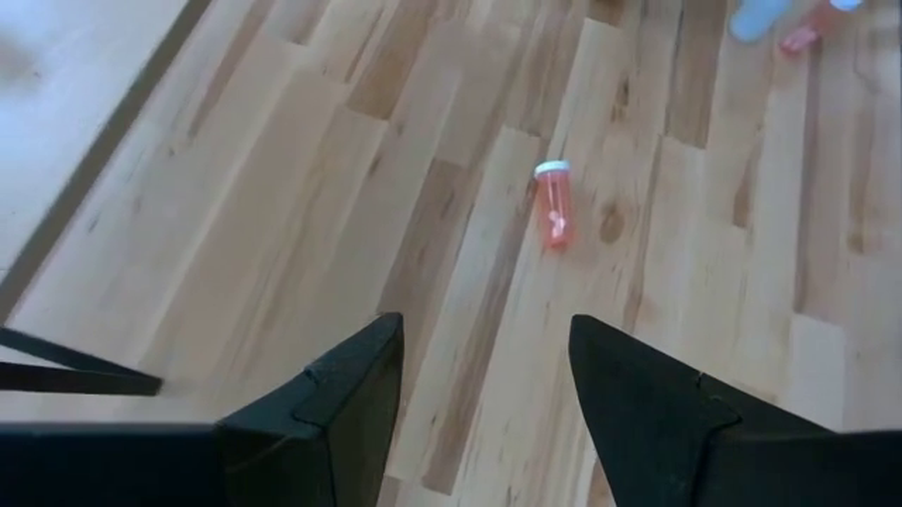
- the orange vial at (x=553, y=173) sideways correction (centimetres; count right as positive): +6
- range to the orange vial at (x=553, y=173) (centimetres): 35
